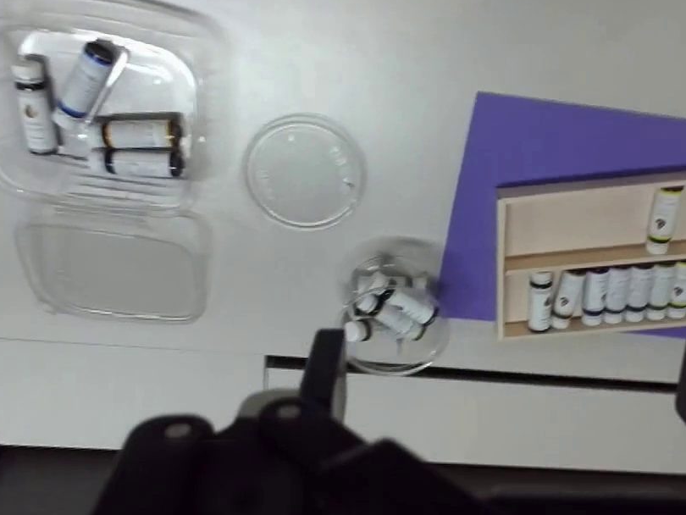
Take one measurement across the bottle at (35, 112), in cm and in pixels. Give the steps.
Real span ≈ 8.0 cm
Edges: (25, 58), (44, 154)
Span in the image = √((44 - 25)² + (154 - 58)²) = 98 px
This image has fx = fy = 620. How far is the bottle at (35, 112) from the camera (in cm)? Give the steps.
Depth = focal length × real span / span in the image = 620 × 8.0 / 98 = 50.6 cm
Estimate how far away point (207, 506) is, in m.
0.11
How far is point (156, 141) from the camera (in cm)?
55.4
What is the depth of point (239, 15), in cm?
52.4
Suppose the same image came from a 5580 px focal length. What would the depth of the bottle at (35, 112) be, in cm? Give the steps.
Depth = focal length × real span / span in the image = 5580 × 8.0 / 98 = 455.5 cm
